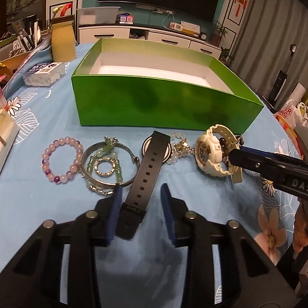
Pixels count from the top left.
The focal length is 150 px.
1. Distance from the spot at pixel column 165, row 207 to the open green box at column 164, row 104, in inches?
4.5 inches
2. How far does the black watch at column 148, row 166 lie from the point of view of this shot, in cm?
12.6 centimeters
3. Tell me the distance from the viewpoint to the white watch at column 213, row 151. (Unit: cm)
14.5 centimeters
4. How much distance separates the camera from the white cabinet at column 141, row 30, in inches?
52.7 inches
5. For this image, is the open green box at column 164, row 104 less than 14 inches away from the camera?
Yes
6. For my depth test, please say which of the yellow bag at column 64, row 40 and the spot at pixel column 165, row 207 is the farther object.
The yellow bag at column 64, row 40
